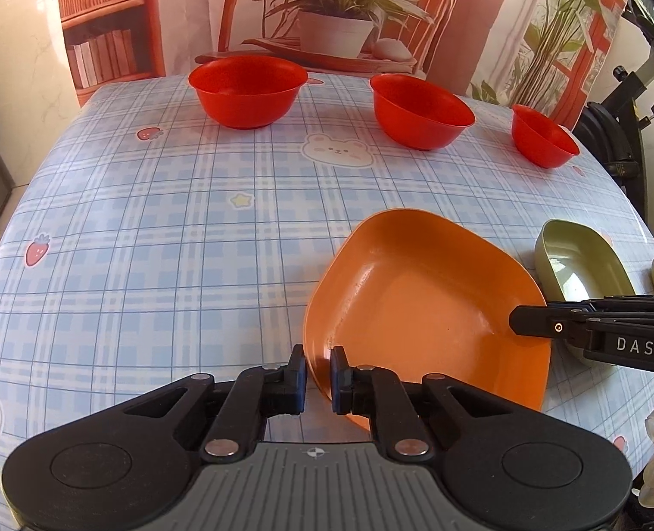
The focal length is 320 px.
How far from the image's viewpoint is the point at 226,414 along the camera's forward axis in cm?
6.9

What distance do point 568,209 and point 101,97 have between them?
644 mm

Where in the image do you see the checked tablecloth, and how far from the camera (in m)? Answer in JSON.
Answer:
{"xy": [172, 243], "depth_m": 0.202}

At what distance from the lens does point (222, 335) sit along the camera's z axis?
0.173 meters

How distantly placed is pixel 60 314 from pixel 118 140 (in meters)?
0.198

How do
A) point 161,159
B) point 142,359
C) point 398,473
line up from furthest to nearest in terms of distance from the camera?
1. point 161,159
2. point 142,359
3. point 398,473

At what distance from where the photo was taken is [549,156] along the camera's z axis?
329mm

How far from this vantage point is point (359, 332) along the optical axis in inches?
7.12

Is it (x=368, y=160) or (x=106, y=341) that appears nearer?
(x=106, y=341)

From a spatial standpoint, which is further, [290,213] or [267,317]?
[290,213]

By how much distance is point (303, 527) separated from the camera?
3.8 centimetres

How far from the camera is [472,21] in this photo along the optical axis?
439mm

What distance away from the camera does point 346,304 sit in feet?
0.616

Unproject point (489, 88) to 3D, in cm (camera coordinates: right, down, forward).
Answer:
(36.4, -39.9, 57.5)

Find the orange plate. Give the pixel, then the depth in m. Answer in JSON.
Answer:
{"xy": [426, 304], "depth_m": 0.199}

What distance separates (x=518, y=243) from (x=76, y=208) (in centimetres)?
39.1

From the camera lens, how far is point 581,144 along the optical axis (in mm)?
491

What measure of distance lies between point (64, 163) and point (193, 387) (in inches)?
12.29

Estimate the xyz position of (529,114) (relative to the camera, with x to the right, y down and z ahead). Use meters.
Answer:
(0.299, -0.224, 0.367)
